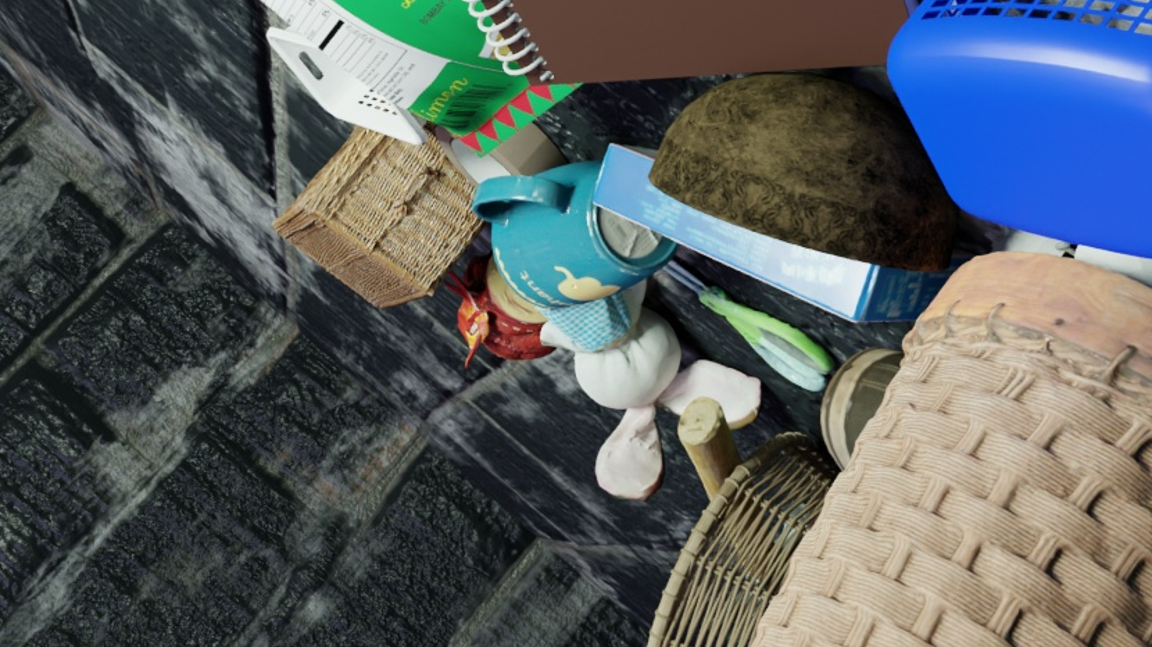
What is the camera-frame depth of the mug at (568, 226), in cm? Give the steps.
Edge pixels: (526, 299), (669, 239)
Real span across the line of sight ≈ 8.9 cm
Span in pixels = √((669 - 526)² + (299 - 239)²) = 155 px
Focal length ≈ 1270 px
Depth = focal length · real span / span in pixels = 1270 · 8.9 / 155 = 72.9 cm
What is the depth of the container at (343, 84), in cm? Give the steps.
Edge pixels: (267, 32), (421, 143)
Real span across the line of sight ≈ 12.4 cm
Span in pixels = √((421 - 267)² + (143 - 32)²) = 190 px
Depth = focal length · real span / span in pixels = 1270 · 12.4 / 190 = 82.9 cm
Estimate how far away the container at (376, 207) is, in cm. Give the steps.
Edge pixels: (448, 144), (339, 280)
Real span across the line of sight ≈ 13.1 cm
Span in pixels = √((448 - 339)² + (280 - 144)²) = 174 px
Depth = focal length · real span / span in pixels = 1270 · 13.1 / 174 = 95.6 cm
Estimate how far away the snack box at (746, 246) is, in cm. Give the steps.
Edge pixels: (597, 179), (927, 306)
Real span across the line of sight ≈ 16.0 cm
Span in pixels = √((927 - 597)² + (306 - 179)²) = 354 px
Depth = focal length · real span / span in pixels = 1270 · 16.0 / 354 = 57.4 cm
